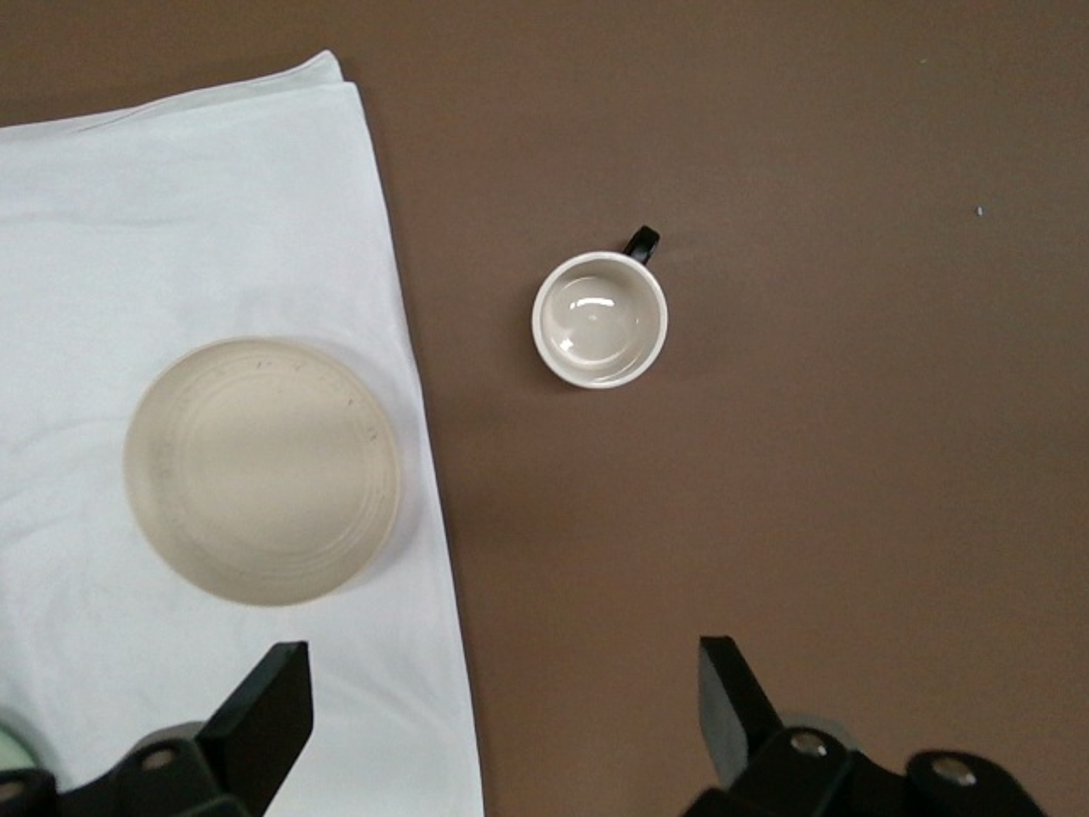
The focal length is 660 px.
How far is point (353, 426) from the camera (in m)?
0.554
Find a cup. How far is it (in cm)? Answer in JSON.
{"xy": [599, 307], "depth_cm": 54.7}
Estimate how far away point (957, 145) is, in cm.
53.4
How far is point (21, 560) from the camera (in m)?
0.571
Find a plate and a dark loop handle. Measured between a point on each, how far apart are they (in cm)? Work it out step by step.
Plate: at (262, 472), depth ≈ 55.8 cm
Dark loop handle: at (640, 247), depth ≈ 51.0 cm
Offset across the image ≈ 36.1 cm
Depth offset = 55.8 − 51.0 = 4.8 cm
Total distance = √(offset across the image² + depth offset²) = √(36.1² + 4.8²) = 36.4 cm
